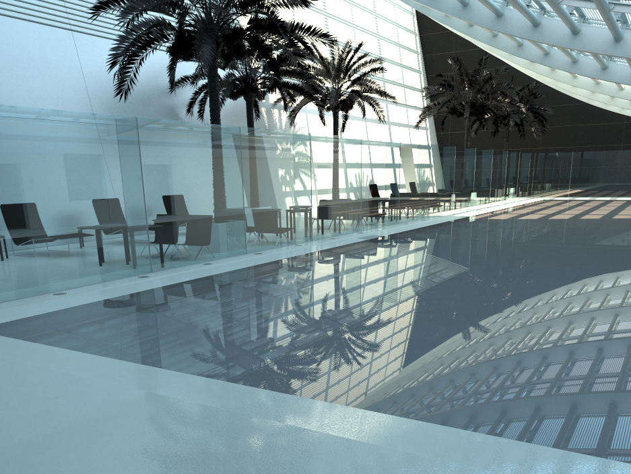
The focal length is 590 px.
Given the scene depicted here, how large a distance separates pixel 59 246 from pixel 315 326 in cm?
467

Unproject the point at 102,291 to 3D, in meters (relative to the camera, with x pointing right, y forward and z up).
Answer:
(-3.32, 9.14, -0.84)

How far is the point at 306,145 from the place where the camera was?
49.9ft

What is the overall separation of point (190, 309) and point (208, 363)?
8.12 ft

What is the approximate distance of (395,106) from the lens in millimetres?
37291

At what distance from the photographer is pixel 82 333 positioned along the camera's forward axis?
6653mm

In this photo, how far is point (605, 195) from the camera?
1430 inches

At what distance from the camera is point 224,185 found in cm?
1251

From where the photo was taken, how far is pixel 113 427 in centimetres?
388

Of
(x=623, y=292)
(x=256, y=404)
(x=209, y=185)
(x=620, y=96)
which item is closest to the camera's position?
(x=256, y=404)

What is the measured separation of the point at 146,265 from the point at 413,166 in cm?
1280

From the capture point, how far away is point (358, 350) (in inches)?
228

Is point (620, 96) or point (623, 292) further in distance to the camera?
point (620, 96)

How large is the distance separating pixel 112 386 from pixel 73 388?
1.07 ft

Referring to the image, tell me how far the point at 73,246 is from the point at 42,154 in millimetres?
1405

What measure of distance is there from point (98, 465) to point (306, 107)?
26028 millimetres

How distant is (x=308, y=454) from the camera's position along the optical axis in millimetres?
3417

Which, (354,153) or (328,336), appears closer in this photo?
(328,336)

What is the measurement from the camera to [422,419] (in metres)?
4.05

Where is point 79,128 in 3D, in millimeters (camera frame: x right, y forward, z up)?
(-3643, 9501, 1632)

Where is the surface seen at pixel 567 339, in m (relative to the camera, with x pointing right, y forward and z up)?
(2.62, 6.05, -1.05)

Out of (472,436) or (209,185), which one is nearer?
(472,436)

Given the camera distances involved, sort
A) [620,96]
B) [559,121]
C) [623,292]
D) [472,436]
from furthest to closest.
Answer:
[559,121]
[620,96]
[623,292]
[472,436]
